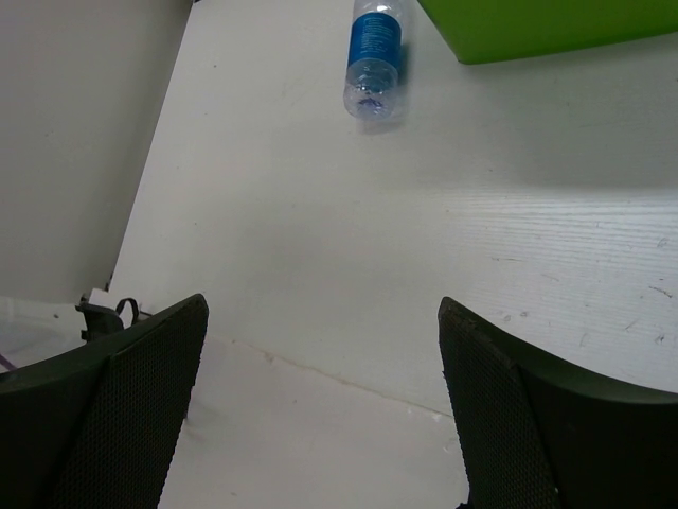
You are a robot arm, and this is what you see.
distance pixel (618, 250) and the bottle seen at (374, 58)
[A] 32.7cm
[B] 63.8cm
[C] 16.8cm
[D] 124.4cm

[A] 32.7cm

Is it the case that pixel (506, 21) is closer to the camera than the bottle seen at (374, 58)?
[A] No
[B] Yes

[B] Yes

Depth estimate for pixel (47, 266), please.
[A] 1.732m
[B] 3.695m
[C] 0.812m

[C] 0.812m

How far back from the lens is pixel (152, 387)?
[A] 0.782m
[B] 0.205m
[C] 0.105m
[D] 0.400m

[C] 0.105m

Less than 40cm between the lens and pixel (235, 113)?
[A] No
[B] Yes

[A] No

